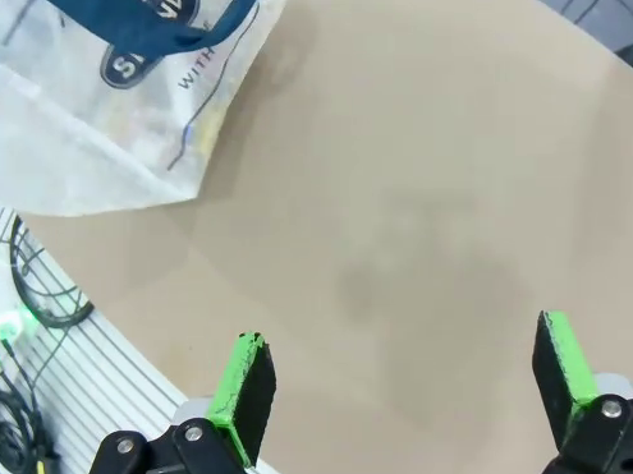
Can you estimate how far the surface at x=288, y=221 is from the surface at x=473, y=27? Approximately 0.292 m.
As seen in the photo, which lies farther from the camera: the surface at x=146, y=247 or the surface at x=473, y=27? The surface at x=146, y=247.
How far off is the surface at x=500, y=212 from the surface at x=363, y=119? Approximately 0.170 m.
